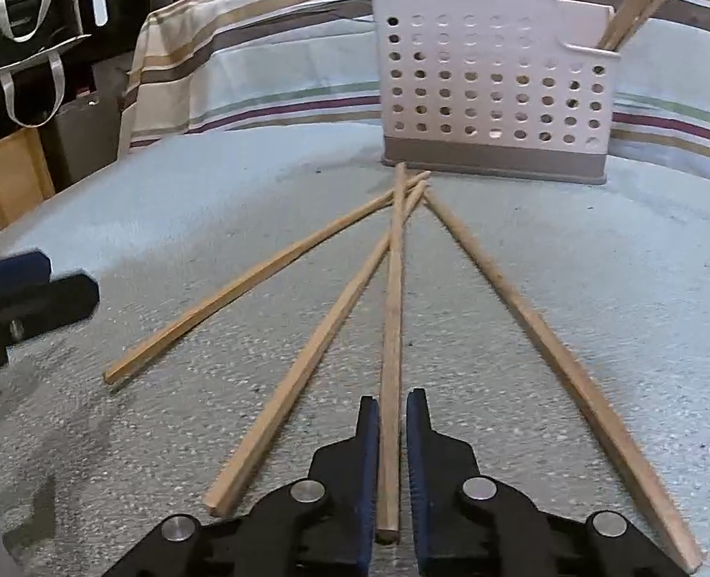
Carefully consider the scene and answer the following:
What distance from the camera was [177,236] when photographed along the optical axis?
26.6 cm

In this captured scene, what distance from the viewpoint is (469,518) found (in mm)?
69

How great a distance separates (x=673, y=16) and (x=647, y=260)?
0.349 meters

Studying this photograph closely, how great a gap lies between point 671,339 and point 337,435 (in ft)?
0.464

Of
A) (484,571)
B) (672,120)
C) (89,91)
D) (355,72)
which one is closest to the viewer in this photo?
(484,571)

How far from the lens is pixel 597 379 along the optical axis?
13.0 cm

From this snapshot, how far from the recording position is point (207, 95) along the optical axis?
63.1 cm

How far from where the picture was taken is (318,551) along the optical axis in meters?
0.063

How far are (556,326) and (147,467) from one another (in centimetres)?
16.5

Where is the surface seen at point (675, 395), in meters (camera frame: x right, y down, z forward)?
(0.116, 0.038, 0.116)

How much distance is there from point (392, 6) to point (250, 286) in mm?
226

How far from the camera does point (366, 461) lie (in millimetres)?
89

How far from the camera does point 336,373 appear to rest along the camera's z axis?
151 mm

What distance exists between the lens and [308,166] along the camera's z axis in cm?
34.6

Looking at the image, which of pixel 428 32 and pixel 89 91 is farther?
pixel 89 91

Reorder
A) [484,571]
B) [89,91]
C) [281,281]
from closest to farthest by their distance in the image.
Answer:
[484,571], [281,281], [89,91]

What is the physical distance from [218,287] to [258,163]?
20.6 centimetres

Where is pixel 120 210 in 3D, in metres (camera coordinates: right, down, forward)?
(-0.211, -0.071, 0.330)

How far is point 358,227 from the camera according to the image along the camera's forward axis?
242 mm

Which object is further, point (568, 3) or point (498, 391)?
point (568, 3)

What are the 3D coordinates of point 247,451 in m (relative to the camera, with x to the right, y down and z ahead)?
(-0.034, 0.050, 0.119)

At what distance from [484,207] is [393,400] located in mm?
162

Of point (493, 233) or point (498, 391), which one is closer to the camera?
point (498, 391)
